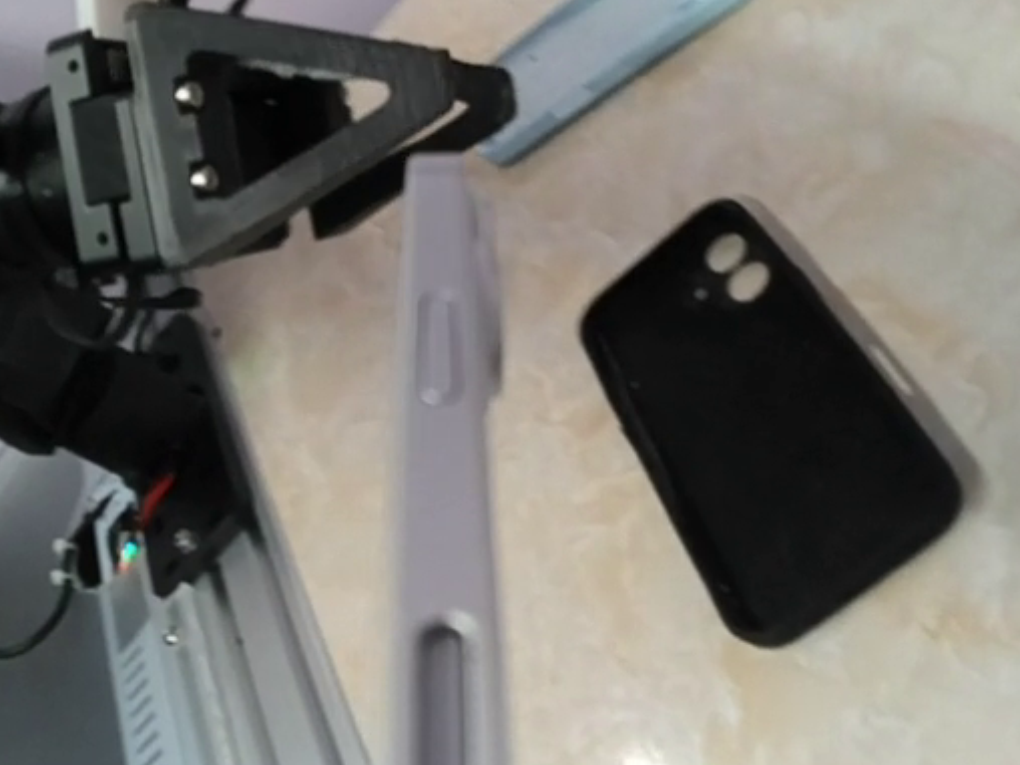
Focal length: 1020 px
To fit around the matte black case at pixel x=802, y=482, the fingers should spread 0.08 m.
